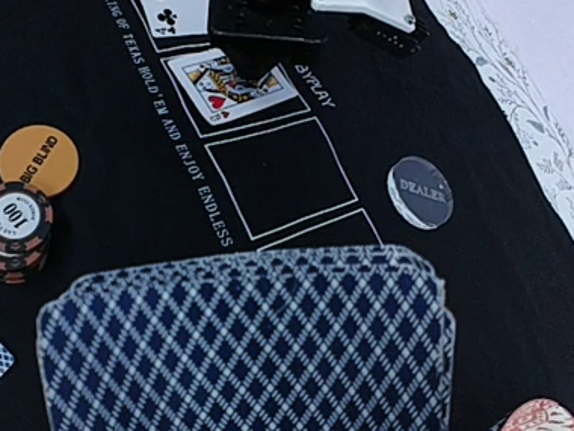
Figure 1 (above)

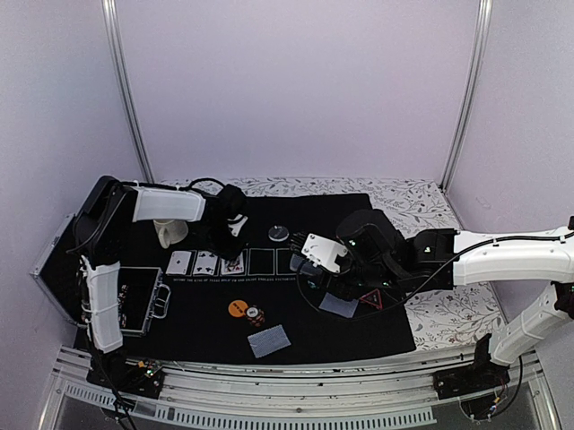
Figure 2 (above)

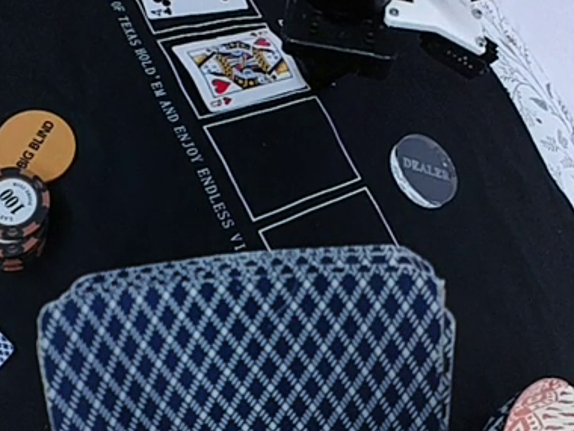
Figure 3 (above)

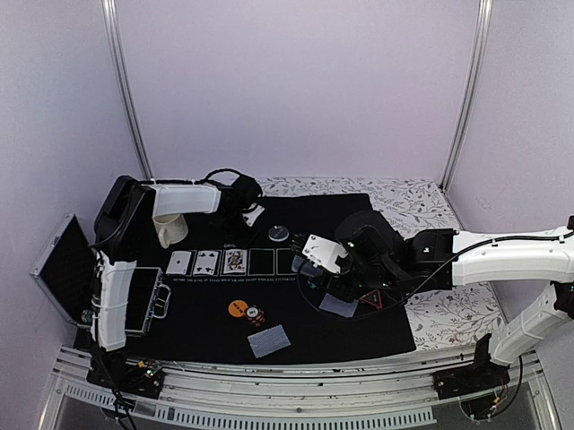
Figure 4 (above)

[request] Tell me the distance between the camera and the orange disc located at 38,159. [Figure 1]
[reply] 0.27 m, roughly.
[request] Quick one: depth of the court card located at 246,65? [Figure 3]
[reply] Estimated at 0.36 m.
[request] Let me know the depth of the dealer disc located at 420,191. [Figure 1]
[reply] It's about 0.40 m away.
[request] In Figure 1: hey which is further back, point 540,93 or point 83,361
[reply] Point 540,93 is farther.
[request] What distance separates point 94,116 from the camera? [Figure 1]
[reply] Around 0.30 m.
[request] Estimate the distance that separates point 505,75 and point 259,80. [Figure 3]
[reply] Around 0.32 m, point to point.
